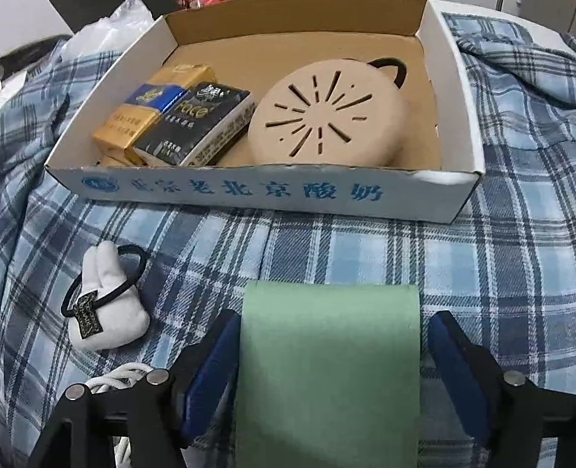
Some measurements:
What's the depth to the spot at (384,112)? 125 mm.
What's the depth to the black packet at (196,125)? 160 mm.
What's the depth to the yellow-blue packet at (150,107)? 179 mm.
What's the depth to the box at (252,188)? 131 mm.
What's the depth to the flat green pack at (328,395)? 100 mm.
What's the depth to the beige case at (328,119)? 139 mm.
